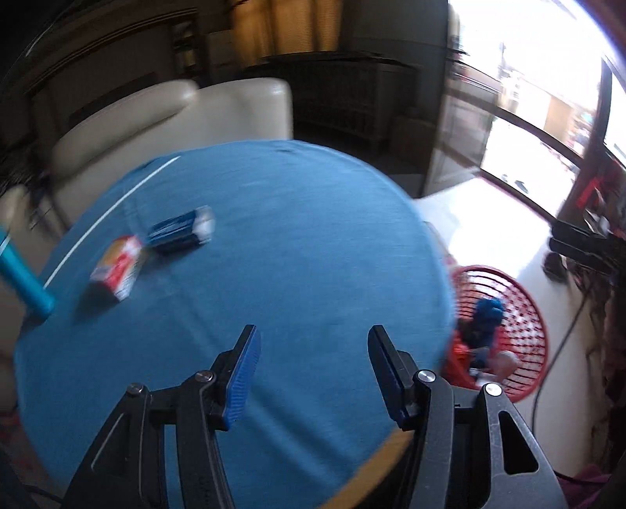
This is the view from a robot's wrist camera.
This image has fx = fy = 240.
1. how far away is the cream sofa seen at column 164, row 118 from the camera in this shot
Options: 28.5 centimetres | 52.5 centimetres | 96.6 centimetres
52.5 centimetres
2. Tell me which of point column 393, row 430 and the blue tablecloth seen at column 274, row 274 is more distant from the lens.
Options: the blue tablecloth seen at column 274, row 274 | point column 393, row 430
the blue tablecloth seen at column 274, row 274
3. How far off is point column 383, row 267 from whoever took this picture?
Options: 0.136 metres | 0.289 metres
0.289 metres
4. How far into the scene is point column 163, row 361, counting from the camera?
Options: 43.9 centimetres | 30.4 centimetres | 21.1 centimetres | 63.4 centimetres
21.1 centimetres
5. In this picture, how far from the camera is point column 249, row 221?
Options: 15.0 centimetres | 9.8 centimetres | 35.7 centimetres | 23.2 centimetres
35.7 centimetres
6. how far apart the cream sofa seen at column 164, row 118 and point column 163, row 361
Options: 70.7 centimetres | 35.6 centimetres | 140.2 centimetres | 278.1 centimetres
70.7 centimetres
